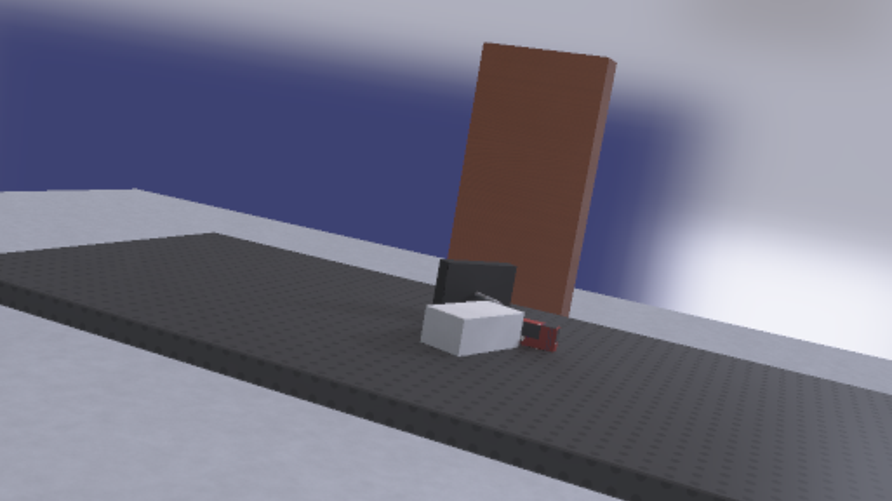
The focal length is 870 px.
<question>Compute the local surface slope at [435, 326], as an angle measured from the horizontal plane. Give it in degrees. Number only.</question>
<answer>90</answer>
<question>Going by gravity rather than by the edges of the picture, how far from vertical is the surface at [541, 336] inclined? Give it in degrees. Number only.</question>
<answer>1</answer>
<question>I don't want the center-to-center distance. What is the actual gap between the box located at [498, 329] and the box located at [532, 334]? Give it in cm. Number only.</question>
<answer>0.9</answer>
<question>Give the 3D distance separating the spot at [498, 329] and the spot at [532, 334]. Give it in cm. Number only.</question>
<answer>7.3</answer>
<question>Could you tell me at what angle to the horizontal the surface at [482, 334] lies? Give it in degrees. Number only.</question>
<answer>90</answer>
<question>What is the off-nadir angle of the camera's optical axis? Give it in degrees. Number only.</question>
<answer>82</answer>
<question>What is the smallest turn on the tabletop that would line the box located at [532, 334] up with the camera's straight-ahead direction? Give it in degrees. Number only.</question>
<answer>71</answer>
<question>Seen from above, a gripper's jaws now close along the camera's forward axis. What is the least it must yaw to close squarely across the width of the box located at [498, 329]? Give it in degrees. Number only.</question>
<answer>49</answer>
